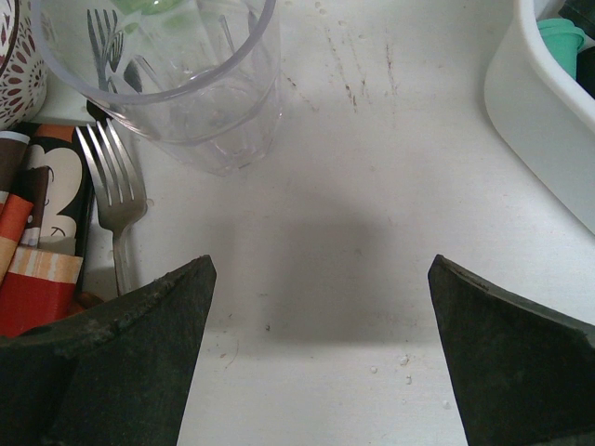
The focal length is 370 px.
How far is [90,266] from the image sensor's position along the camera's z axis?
19.0 centimetres

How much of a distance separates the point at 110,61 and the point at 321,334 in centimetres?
15.9

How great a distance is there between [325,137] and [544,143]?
0.102 metres

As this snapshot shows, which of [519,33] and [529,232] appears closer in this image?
[519,33]

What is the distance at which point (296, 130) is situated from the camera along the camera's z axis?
200 millimetres

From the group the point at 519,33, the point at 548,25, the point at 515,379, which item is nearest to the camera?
the point at 515,379

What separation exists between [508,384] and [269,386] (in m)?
0.111

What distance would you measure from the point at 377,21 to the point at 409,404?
0.679 ft

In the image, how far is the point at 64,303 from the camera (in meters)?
0.165

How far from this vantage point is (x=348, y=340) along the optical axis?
0.172m

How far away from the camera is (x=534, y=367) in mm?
78

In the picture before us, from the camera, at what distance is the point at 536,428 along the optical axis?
7.8 cm

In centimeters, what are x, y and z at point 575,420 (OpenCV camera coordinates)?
(5.2, 3.7, 6.8)

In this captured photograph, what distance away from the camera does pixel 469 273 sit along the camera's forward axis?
0.400 ft

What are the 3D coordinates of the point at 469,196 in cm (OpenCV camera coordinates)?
(8.7, -1.4, 18.4)

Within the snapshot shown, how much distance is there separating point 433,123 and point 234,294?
138 mm

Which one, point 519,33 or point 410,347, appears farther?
point 410,347

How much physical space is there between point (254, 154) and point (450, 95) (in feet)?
0.366

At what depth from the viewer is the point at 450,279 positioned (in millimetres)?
122

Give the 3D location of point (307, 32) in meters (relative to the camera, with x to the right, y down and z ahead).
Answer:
(0.005, -0.114, 0.215)

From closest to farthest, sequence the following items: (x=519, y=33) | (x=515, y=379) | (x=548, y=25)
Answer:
(x=515, y=379) < (x=519, y=33) < (x=548, y=25)

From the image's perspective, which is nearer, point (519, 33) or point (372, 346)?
point (519, 33)

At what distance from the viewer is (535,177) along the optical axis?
18.3cm
